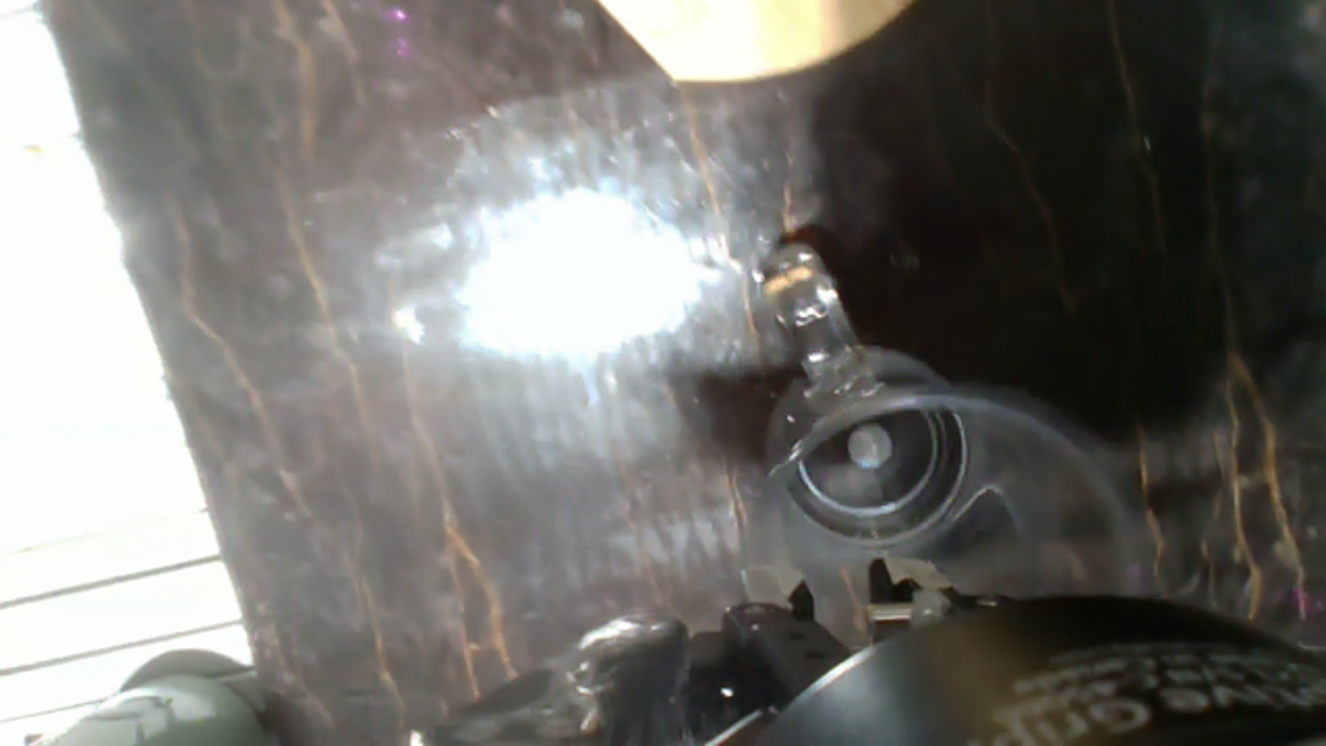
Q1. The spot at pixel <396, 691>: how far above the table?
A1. 0.0 in.

